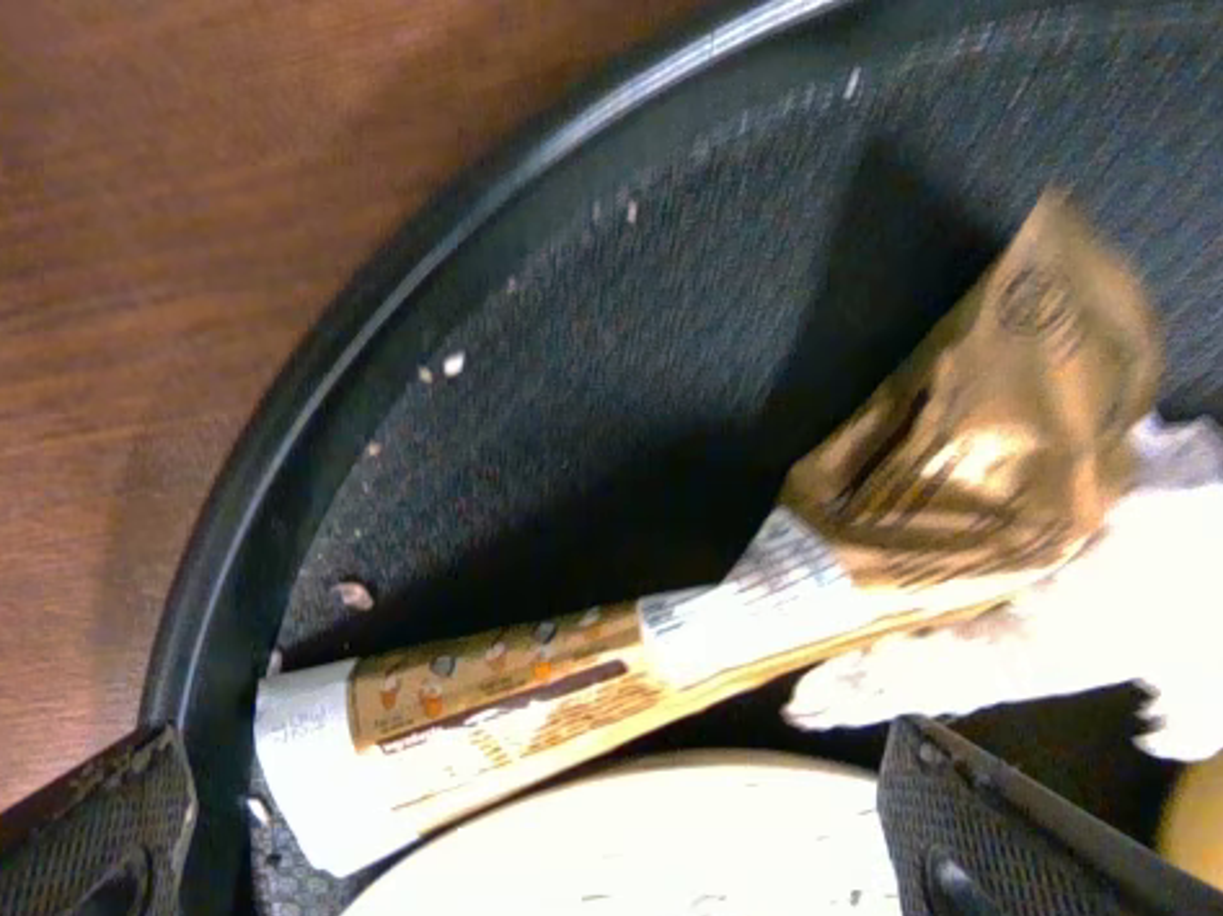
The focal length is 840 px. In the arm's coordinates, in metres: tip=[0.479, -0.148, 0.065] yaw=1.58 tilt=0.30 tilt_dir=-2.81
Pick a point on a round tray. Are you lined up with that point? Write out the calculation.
Round tray: pixel (681, 272)
Where the gripper would land: (565, 614)
Error right in the picture ~ 0.019 m
Error up in the picture ~ 0.058 m
Picture right, in the arm's axes = (cos(yaw), sin(yaw)) = (cos(1.58), sin(1.58)) = (-0.009, 1.000)
Picture up, in the arm's axes = (-sin(yaw), cos(yaw)) = (-1.000, -0.009)
Move = error right * picture right + error up * picture up = 0.019 * (-0.009, 1.000) + 0.058 * (-1.000, -0.009) = (-0.058, 0.018) m
Goal = tip + move = (0.479, -0.148) + (-0.058, 0.018) = (0.421, -0.130) m
Length of the move = sqrt((-0.058)**2 + 0.018**2) = 0.061 m
Lined up (within 0.02 m)? 0.061 >= 0.02, so no
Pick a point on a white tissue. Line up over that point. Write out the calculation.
White tissue: pixel (1208, 555)
Where the gripper would land: (565, 614)
Error right in the picture ~ 0.099 m
Error up in the picture ~ 0.015 m
Picture right, in the arm's axes = (cos(yaw), sin(yaw)) = (cos(1.58), sin(1.58)) = (-0.009, 1.000)
Picture up, in the arm's axes = (-sin(yaw), cos(yaw)) = (-1.000, -0.009)
Move = error right * picture right + error up * picture up = 0.099 * (-0.009, 1.000) + 0.015 * (-1.000, -0.009) = (-0.016, 0.099) m
Goal = tip + move = (0.479, -0.148) + (-0.016, 0.099) = (0.463, -0.049) m
Length of the move = sqrt((-0.016)**2 + 0.099**2) = 0.100 m
Lined up before moving (within 0.02 m)? 0.100 >= 0.02, so no
